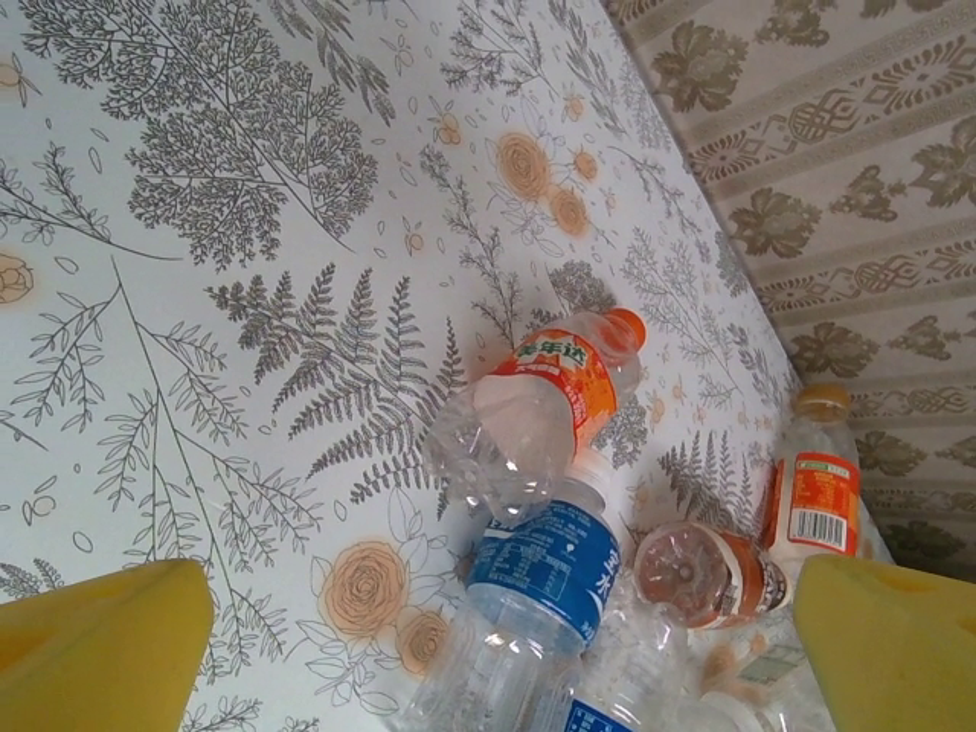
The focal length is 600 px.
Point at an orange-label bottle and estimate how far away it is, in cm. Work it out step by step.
Position in the image: (554, 354)
Edge pixels: (524, 343), (609, 417)
Apparent size = sqrt((609 - 524)^2 + (417 - 343)^2) = 113 px
True size ≈ 5.4 cm
Depth = focal length * true size / apparent size = 600 * 5.4 / 113 = 28.7 cm
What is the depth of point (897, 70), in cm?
37.7
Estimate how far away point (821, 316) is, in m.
0.53
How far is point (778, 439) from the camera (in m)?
0.50
